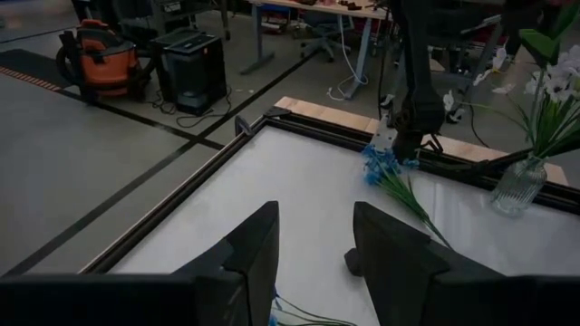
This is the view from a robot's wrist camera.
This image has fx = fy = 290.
Q1. How far does point (39, 58) lie from the point of view of this shot?
A1. The depth is 3.3 m.

Q2. If I'm looking through this camera, how far away is point (256, 86)?
A2. It's roughly 3.0 m from the lens.

Q3. Which object, point (509, 24) or point (133, 217), has more distance to the camera?
A3. Point (133, 217).

Q4. Point (214, 229) vs point (101, 64), which is nearer the lens?
A4. The nearer one is point (214, 229).

Q5. Give me the direct distance from point (101, 64) to point (509, 24).
A5. Somewhere around 2.8 m.

Q6. What is the depth value of point (348, 262)?
A6. Depth: 0.5 m.

Q7. Distance, point (39, 58) to point (133, 217)?
A7. Around 3.1 m.

